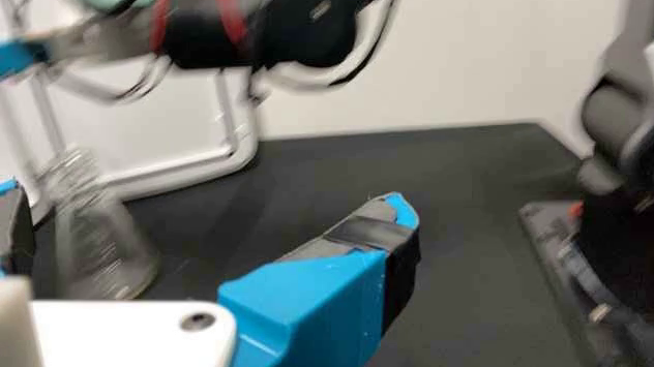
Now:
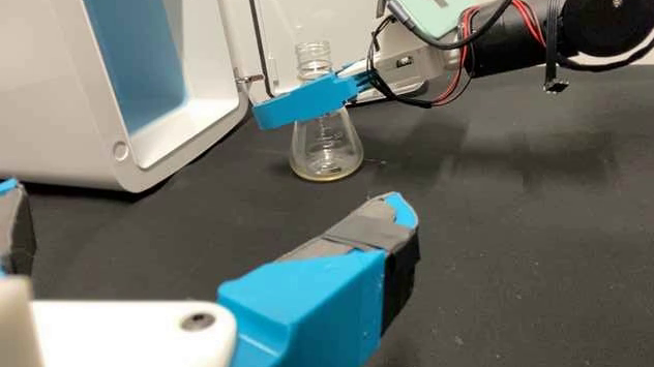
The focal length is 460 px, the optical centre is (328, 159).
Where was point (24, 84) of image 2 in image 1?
out of view
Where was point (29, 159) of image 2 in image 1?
out of view
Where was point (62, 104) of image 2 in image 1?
out of view
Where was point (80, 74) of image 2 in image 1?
out of view
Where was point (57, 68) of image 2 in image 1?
out of view
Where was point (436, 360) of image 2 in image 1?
out of view
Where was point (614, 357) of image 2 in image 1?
out of view
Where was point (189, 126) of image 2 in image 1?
out of view
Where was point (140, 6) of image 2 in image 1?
out of view
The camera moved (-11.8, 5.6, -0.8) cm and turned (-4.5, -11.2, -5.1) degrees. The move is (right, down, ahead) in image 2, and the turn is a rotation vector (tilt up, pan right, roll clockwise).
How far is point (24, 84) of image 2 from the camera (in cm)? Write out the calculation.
Same point in image 1: out of view, so can't triangulate
Depth by eye ≈ 43.6 cm
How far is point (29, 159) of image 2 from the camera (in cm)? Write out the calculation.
Same point in image 1: out of view, so can't triangulate
Depth by eye ≈ 48.7 cm
